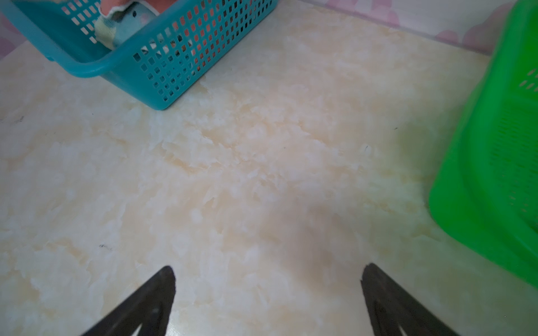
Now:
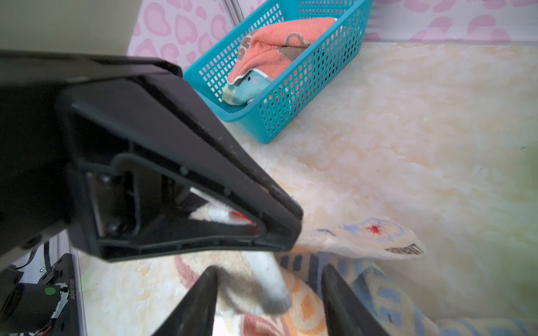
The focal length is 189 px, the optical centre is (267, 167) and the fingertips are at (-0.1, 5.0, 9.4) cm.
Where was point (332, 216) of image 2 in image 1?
[237, 200]
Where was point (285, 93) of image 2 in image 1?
[180, 43]
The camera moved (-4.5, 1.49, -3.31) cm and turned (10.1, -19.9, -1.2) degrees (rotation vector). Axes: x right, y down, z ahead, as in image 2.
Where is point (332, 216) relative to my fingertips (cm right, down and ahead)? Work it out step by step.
In image 1: (237, 200)
Lens distortion: small
Corrected for the turn = (237, 200) rotated by (-10.1, 19.9, 1.2) degrees = (303, 236)
Shift in x = 303 - 332 = -29 px
Pixels from centre = 303 - 267 = 36 px
Depth = (focal length * move right - pixels from centre * move ahead) / shift = (189 * (-4.5) - 36 * (-3.31)) / (-29) = (-850.5 - (-119.16)) / (-29) = -731.34 / (-29) = 25.2 cm
Right of the camera ~ 8.7 cm
Down from the camera ~ 6.1 cm
From the fingertips = (right, down, depth) - fingertips = (8.7, 6.1, 25.2) - (-0.1, 5.0, 9.4) = (8.8, 1.1, 15.8) cm
Is that point where the fingertips would close? no
